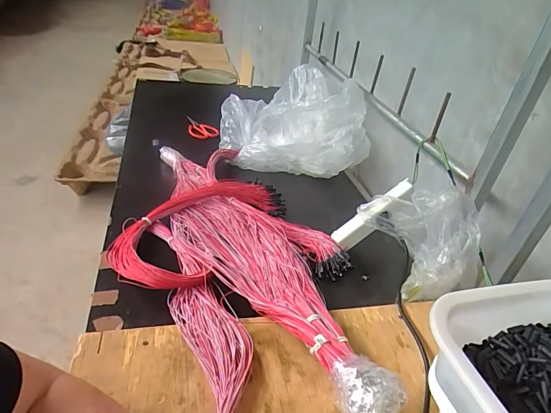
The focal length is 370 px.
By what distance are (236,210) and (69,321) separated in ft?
3.19

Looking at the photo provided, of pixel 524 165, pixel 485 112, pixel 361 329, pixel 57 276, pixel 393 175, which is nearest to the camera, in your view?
pixel 361 329

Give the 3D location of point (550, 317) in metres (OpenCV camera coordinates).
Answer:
(0.320, 0.129, 0.430)

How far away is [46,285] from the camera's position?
1.43 m

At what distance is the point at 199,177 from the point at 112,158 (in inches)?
49.82

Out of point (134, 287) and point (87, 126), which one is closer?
point (134, 287)

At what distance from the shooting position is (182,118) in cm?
120.3

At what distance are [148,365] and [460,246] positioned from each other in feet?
1.58

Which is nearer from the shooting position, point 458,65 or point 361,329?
point 361,329

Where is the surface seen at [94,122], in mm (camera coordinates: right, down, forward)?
(-1136, -527, 2316)

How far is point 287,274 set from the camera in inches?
25.16

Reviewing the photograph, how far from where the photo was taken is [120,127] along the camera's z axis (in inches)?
83.31

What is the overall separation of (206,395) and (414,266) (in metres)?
0.38

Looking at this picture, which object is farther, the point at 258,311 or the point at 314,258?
the point at 314,258

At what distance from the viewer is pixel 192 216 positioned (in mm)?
774

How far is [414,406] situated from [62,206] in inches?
74.10

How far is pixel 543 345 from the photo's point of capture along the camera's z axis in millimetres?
389

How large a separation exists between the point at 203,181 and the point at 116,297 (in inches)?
14.25

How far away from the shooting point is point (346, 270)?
0.72m

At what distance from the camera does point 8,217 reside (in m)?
1.79

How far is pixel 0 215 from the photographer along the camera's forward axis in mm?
1793

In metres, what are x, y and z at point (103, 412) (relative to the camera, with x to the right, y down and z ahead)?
(-0.158, 0.189, 0.338)

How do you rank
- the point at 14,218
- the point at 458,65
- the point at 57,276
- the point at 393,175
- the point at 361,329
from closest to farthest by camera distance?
the point at 361,329 → the point at 458,65 → the point at 393,175 → the point at 57,276 → the point at 14,218
